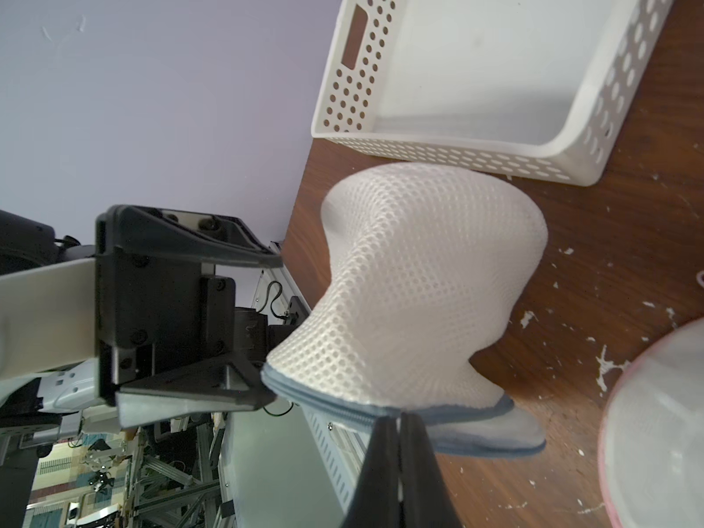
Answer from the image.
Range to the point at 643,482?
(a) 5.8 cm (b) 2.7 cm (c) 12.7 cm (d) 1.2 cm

(c) 12.7 cm

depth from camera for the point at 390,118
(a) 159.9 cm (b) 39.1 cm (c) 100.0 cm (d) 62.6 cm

(b) 39.1 cm

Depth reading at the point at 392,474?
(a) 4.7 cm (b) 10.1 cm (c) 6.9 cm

(c) 6.9 cm

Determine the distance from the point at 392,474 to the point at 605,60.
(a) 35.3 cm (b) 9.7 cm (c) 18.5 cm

(c) 18.5 cm

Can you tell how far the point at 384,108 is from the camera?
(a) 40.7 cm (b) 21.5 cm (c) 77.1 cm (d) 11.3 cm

(a) 40.7 cm

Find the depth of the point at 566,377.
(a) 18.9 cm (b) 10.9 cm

(a) 18.9 cm

